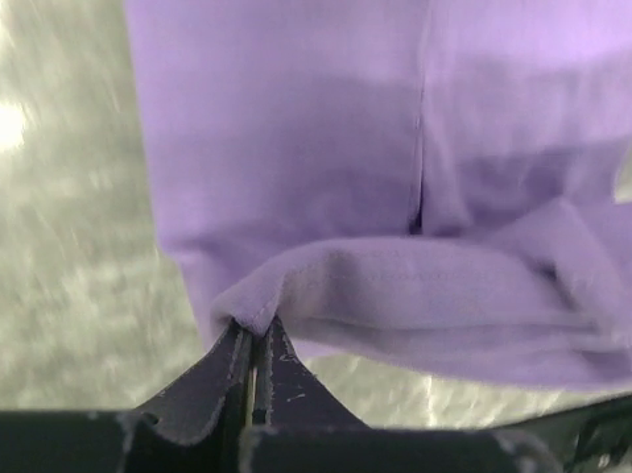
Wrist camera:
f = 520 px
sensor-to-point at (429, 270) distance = 19.0 cm
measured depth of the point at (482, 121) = 23.3 cm
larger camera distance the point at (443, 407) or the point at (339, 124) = The point at (443, 407)
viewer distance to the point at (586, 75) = 24.1 cm
